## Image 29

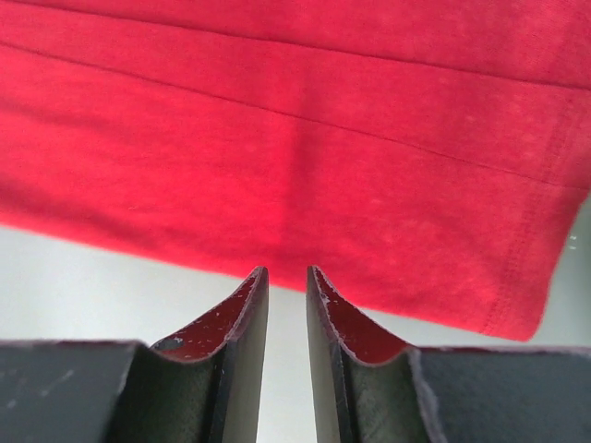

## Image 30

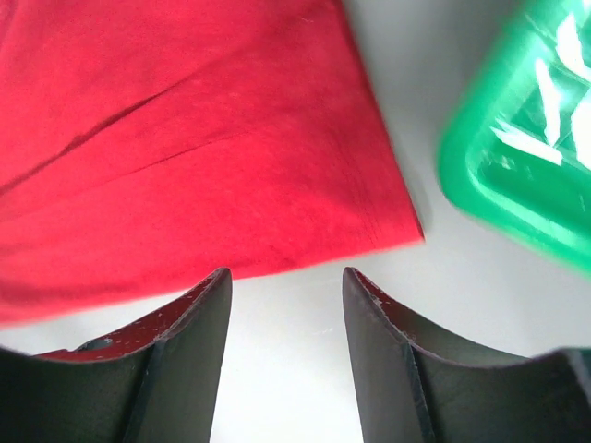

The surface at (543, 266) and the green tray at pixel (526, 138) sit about 2.7 in from each other.
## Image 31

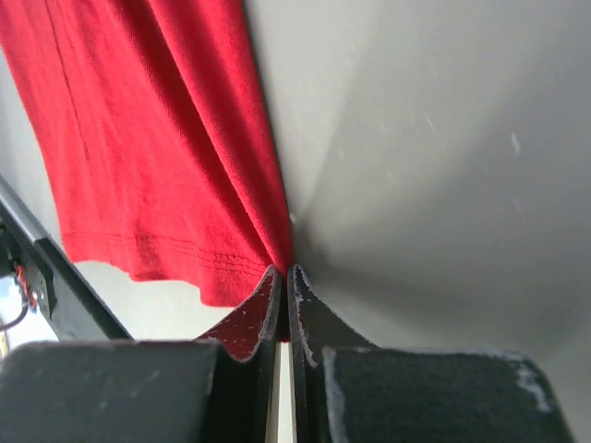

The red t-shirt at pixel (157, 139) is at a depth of 7.2 in.
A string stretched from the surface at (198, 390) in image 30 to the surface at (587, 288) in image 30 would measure 7.3 in.
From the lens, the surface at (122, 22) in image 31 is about 6.3 in away.
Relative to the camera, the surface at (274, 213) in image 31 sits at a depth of 5.7 in.
